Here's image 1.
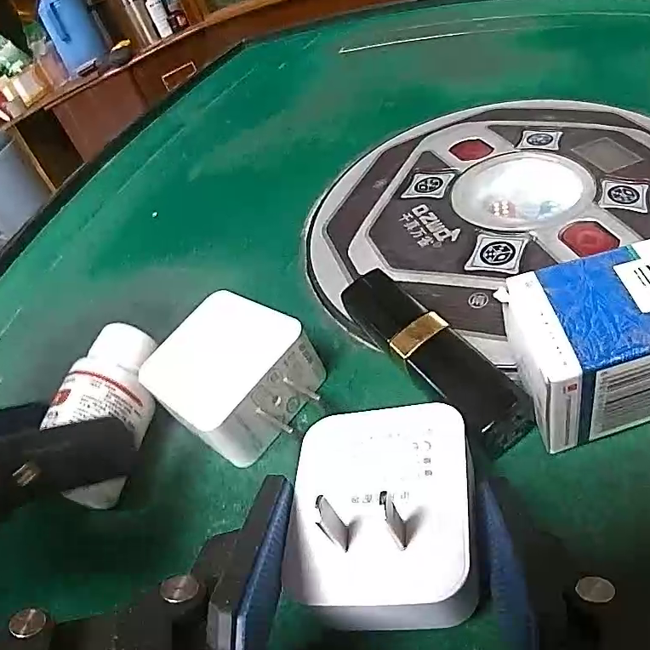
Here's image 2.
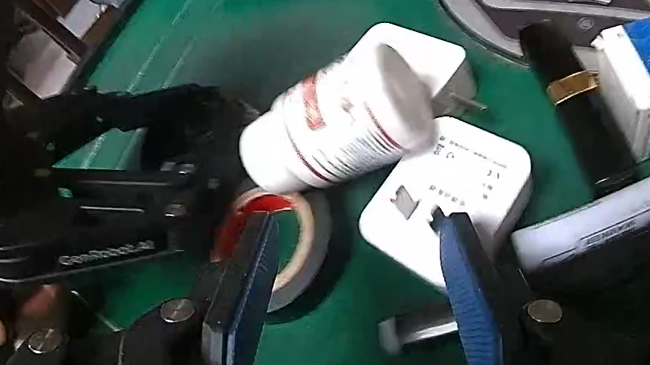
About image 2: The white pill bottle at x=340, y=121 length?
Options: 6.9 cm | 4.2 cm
6.9 cm
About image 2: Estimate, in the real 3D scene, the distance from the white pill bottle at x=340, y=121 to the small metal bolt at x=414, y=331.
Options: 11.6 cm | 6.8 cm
6.8 cm
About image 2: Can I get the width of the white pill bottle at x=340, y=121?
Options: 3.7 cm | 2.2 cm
3.7 cm
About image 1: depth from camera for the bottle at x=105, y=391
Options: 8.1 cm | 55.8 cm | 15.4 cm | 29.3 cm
15.4 cm
